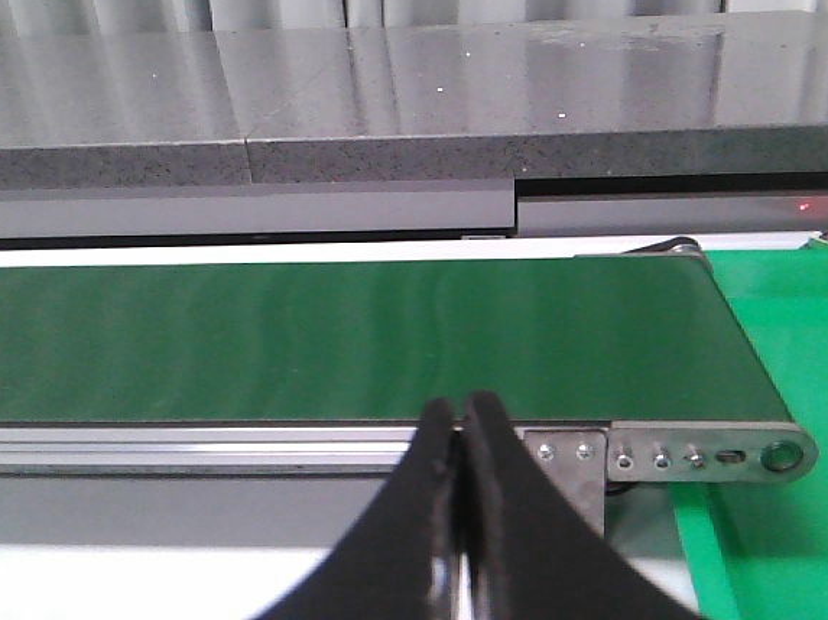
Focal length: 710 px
Question: If I wanted my jaws lined up with the green conveyor belt at <360, 340>, how far would I slide sideways (mm)? Number only. Count right as positive.
Answer: -50

Question: How much does the wrist need to advance for the fingertips to be even with the green conveyor belt at <360, 340> (mm)? Number only.
Answer: 218

